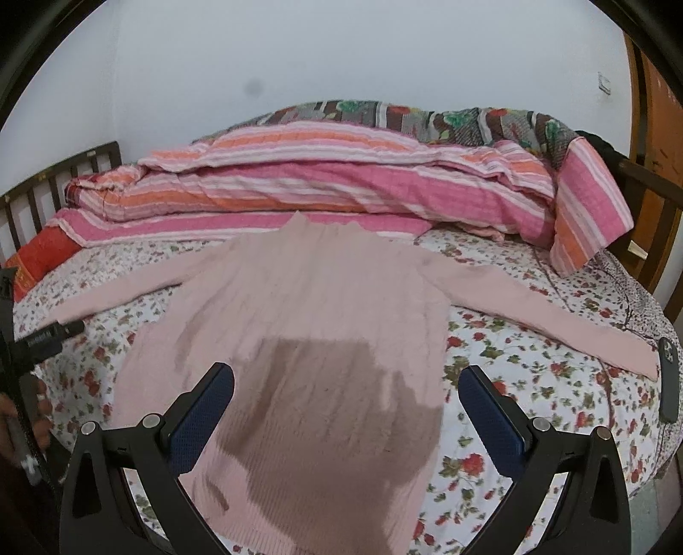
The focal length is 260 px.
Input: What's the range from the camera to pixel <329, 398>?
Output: 8 in.
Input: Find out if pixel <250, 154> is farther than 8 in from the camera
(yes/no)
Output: Yes.
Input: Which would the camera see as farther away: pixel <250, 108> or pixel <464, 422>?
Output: Pixel <250, 108>.
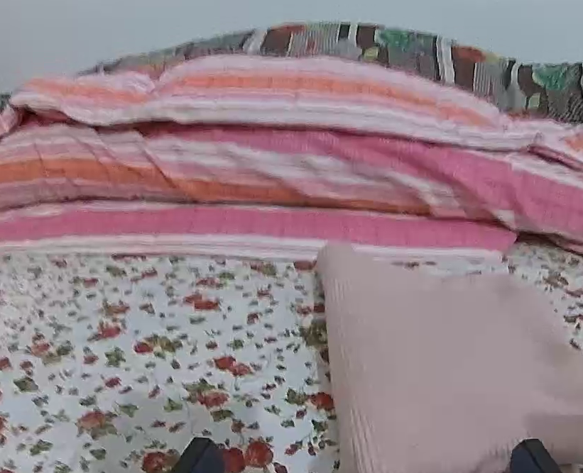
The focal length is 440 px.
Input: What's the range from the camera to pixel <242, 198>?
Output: 24 in.
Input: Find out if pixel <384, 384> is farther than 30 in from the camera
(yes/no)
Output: No.
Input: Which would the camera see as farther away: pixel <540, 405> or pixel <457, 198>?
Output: Pixel <457, 198>.
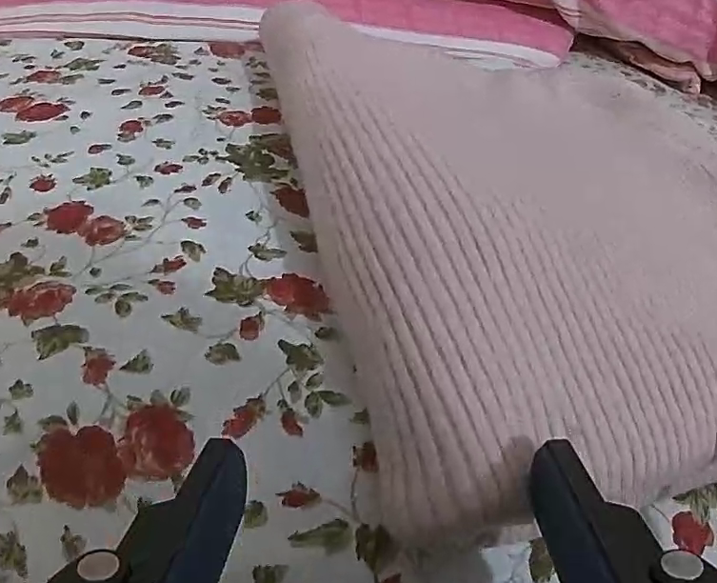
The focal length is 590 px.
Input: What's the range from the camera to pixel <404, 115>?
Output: 9 in.
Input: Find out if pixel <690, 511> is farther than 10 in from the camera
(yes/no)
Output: No.
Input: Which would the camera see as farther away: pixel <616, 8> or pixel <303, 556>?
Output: Pixel <616, 8>.
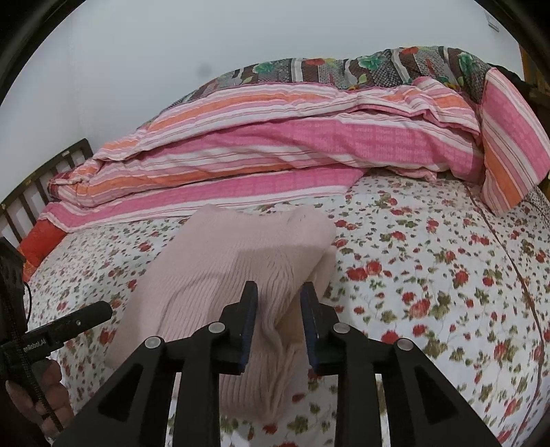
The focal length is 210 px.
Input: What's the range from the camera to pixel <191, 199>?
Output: 17 in.
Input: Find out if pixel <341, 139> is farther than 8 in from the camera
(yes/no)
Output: Yes.
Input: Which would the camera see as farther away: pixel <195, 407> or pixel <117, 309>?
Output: Pixel <117, 309>.
